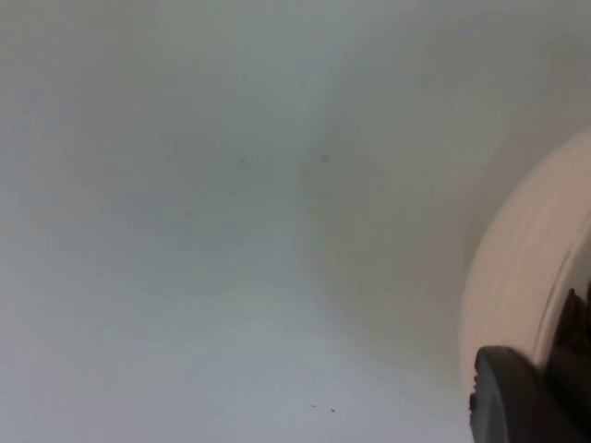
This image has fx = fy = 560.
[INFO] camera depth of point (298, 393) (meters): 0.20
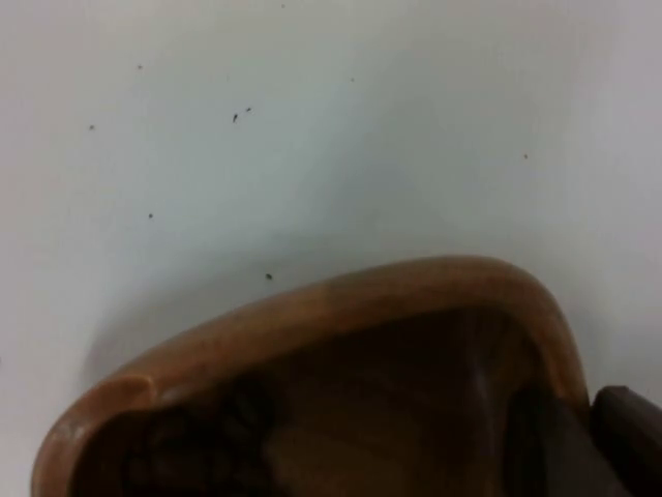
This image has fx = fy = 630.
[INFO] camera depth of point (587, 443) (meters): 0.10
